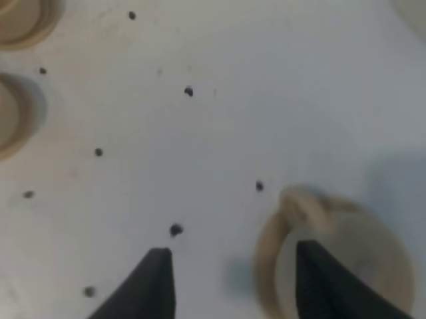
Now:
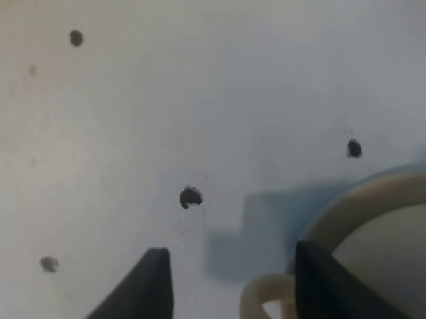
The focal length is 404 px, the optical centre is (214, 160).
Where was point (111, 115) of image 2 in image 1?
[117, 187]
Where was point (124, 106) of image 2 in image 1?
[124, 180]
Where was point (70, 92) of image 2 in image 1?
[91, 177]
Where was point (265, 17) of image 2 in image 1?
[195, 122]
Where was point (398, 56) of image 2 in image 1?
[265, 132]
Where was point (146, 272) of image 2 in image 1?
on the gripper
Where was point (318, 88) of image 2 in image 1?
[230, 153]
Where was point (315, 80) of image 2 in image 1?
[227, 149]
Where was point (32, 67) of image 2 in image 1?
[66, 167]
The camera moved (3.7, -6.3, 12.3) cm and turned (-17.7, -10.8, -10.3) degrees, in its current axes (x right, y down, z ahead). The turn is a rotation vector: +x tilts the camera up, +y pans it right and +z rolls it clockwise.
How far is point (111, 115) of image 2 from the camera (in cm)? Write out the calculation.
Match in image 1: (117, 187)
Lens distortion: small
Corrected for the turn = (117, 187) rotated by (17.7, 10.8, 10.3) degrees = (201, 50)
Shift in x = 201 - 111 = 90 px
Pixels from centre = 201 - 214 = -13 px
Depth = (focal length * move right - pixels from centre * move ahead) / shift = (404 * 3.7 - (-13) * 12.3) / 90 = (1494.8 - (-159.9)) / 90 = 1654.7 / 90 = 18.4 cm
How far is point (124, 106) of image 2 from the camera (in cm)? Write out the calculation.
Match in image 1: (124, 180)
Lens distortion: small
Corrected for the turn = (124, 180) rotated by (17.7, 10.8, 10.3) degrees = (209, 44)
Shift in x = 209 - 124 = 85 px
Pixels from centre = 209 - 214 = -5 px
Depth = (focal length * move right - pixels from centre * move ahead) / shift = (404 * 3.7 - (-5) * 12.3) / 85 = (1494.8 - (-61.5)) / 85 = 1556.3 / 85 = 18.3 cm
